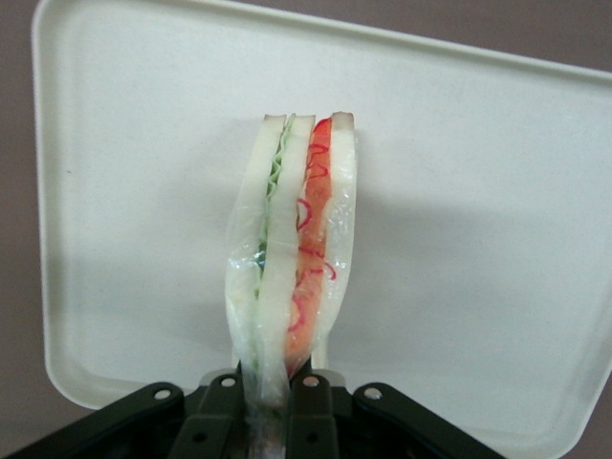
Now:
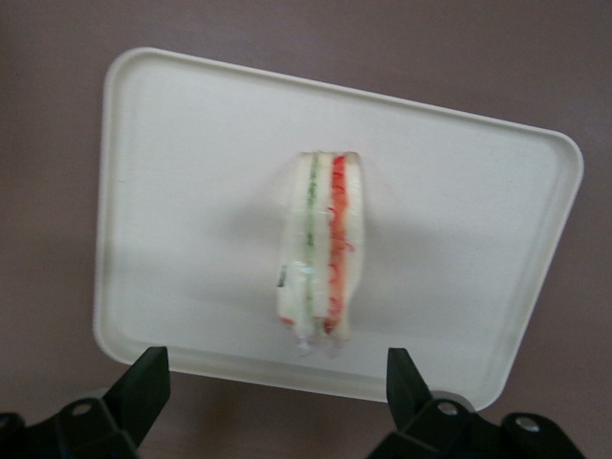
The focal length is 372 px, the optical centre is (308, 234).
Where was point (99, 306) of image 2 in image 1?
[50, 335]
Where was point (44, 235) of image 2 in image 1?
out of view
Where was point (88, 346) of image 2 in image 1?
[40, 385]
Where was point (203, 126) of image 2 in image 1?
[173, 92]
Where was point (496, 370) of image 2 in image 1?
[570, 411]
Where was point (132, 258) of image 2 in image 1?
[89, 273]
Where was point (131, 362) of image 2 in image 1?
[94, 406]
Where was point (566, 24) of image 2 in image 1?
out of view
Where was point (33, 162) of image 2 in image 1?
out of view
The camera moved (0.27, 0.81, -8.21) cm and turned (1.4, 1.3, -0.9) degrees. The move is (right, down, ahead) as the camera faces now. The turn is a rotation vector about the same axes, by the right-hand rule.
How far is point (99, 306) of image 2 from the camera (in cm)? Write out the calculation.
Match in image 1: (50, 335)
Lens distortion: small
Corrected for the turn = (50, 335) rotated by (-1.4, -1.3, 0.9) degrees = (34, 342)
Shift in x = 34 - 99 = -65 px
Pixels from centre = 34 - 308 = -274 px
Depth = (focal length · move right - pixels from centre · move ahead) / shift = (372 · 0.27 - (-274) · (-8.21)) / (-65) = (100.44 - 2249.54) / (-65) = -2149.1 / (-65) = 33.1 cm
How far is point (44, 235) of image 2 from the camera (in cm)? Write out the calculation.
Match in image 1: out of view, so can't triangulate
Depth ≈ 31.3 cm
